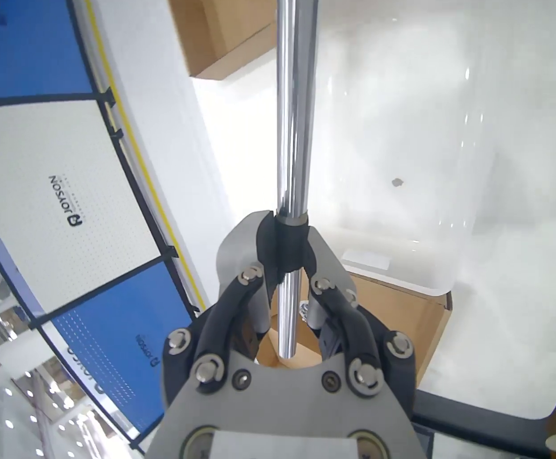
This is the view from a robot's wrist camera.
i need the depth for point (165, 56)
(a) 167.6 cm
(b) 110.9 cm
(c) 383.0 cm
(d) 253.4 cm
(b)

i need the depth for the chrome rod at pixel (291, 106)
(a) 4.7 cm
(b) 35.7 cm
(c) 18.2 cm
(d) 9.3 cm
(d)

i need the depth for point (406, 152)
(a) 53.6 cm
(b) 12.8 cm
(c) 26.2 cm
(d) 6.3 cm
(c)

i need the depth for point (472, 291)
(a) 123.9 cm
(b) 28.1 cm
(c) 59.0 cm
(b)

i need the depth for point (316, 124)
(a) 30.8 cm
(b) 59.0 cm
(a)

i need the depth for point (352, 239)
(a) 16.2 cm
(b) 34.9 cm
(b)

